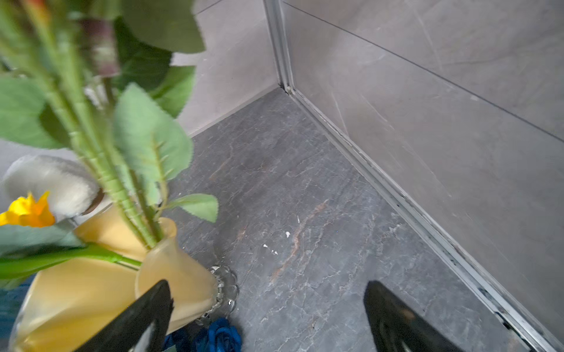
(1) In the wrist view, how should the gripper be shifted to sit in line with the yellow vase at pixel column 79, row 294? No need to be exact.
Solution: 185 mm left, 90 mm down
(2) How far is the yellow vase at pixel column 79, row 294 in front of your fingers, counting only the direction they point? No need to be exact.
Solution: 57 mm
